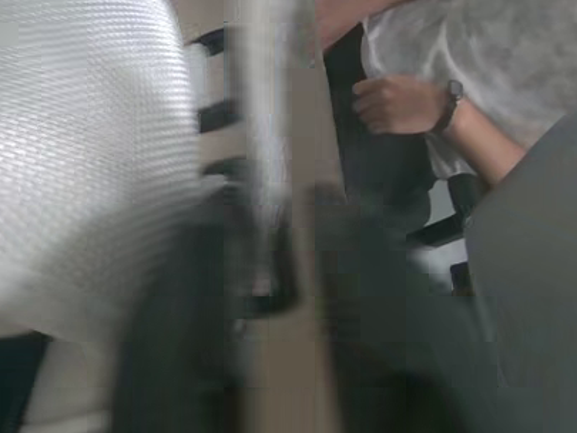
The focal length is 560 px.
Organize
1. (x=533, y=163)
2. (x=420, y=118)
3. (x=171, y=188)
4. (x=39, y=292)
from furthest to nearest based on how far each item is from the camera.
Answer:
1. (x=420, y=118)
2. (x=533, y=163)
3. (x=171, y=188)
4. (x=39, y=292)

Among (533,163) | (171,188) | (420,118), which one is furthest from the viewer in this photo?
(420,118)

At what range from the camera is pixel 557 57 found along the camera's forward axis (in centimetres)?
71.8

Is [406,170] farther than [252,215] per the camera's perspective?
Yes

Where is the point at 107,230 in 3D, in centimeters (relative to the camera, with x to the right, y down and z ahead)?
(-2.8, 0.2, 8.6)

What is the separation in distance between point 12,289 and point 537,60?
0.774 meters

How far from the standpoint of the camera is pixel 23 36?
0.090m

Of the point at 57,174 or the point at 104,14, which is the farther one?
the point at 104,14

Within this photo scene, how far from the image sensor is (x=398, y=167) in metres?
0.861

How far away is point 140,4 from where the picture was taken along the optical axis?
0.117 metres

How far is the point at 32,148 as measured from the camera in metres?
0.081

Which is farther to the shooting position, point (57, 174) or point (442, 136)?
point (442, 136)

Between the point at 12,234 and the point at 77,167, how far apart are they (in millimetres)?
16

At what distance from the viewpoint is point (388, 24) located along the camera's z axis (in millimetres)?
880

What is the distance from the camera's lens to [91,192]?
86 millimetres

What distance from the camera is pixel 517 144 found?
76.5 centimetres

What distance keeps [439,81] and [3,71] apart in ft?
2.596

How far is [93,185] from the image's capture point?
87 mm

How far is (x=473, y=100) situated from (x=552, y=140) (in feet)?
1.721

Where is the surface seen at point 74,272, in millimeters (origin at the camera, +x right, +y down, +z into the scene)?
(-31, 8, 79)

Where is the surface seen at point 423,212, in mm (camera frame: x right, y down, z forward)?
(210, -7, 910)

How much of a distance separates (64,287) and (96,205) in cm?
1.4
